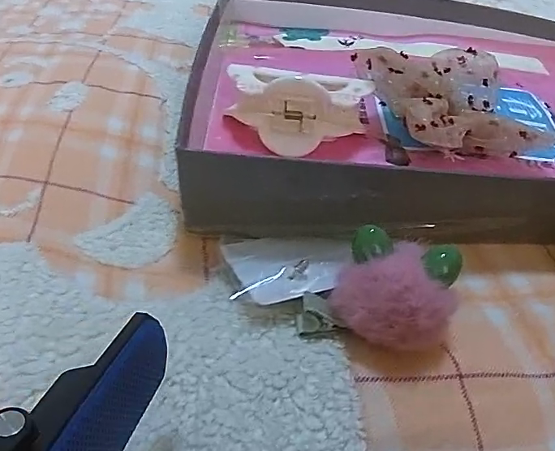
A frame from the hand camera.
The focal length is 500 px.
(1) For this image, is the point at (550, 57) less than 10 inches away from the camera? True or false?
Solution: False.
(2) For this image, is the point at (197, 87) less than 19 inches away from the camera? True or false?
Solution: True.
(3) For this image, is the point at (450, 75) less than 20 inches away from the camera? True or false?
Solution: True.
